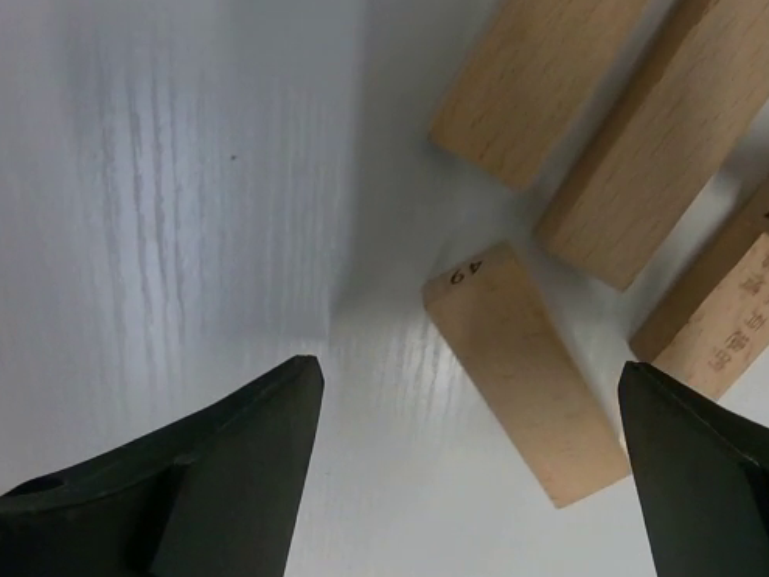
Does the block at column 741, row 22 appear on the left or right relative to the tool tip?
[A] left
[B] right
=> [B] right
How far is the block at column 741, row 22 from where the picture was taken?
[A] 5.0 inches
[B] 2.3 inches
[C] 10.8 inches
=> [A] 5.0 inches
